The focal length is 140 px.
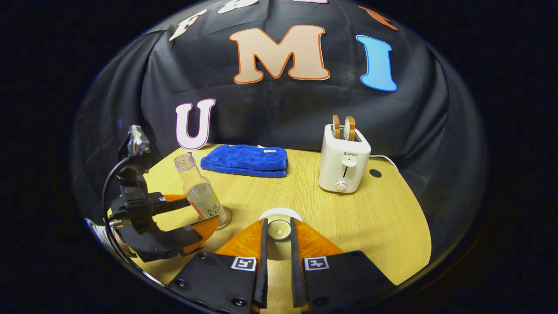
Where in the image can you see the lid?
(279, 213)

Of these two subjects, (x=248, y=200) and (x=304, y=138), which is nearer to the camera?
(x=248, y=200)

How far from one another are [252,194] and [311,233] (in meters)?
0.308

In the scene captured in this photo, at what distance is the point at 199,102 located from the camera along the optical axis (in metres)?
0.579

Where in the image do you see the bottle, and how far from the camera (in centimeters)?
(198, 192), 22.0 centimeters

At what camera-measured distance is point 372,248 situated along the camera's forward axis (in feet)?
0.662

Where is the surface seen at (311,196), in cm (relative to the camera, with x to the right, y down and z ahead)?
(9.1, 11.7, 38.7)

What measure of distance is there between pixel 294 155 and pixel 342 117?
0.924 feet

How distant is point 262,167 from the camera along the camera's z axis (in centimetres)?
47.2

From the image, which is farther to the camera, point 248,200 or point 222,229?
point 248,200

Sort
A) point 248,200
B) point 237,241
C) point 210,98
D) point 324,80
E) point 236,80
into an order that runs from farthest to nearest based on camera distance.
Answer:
point 210,98
point 236,80
point 324,80
point 248,200
point 237,241

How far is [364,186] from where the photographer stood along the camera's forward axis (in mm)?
404

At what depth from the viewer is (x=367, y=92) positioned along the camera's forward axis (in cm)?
40.9

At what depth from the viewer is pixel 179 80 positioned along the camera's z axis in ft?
1.462

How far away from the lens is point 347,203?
347 mm

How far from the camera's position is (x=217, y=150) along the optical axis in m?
0.562

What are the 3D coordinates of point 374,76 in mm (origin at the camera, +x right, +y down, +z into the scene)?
(368, -374, 350)

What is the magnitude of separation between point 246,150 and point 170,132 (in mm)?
519

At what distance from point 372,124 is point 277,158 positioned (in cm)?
42.2
